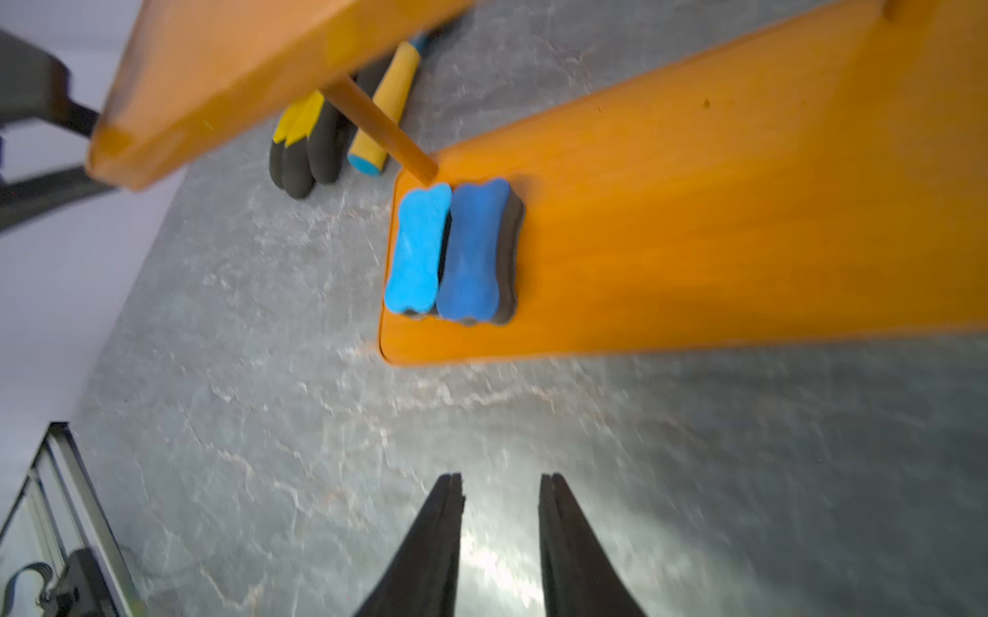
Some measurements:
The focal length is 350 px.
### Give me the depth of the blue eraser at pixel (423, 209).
200 mm

